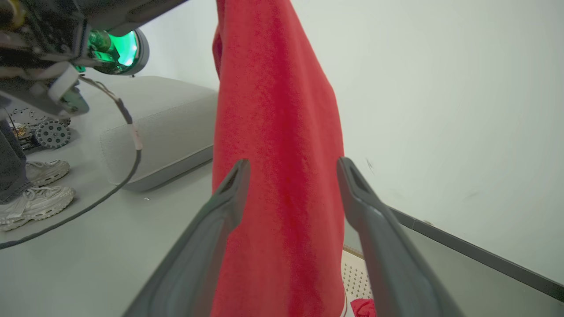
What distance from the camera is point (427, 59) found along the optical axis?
40.1 centimetres

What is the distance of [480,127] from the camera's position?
399 millimetres

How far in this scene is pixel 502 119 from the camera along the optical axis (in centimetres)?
37.4

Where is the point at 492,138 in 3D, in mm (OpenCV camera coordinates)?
(397, -30, 395)

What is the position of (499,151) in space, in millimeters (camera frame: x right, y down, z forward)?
(413, -4, 397)

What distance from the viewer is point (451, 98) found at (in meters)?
0.405

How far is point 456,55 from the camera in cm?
37.4

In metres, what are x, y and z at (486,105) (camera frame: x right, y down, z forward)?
(0.369, -0.087, 0.379)

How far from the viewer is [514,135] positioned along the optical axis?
1.223 ft

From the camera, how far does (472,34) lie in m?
0.349

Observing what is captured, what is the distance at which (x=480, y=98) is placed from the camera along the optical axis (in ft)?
1.248

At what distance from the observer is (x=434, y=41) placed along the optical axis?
383 millimetres
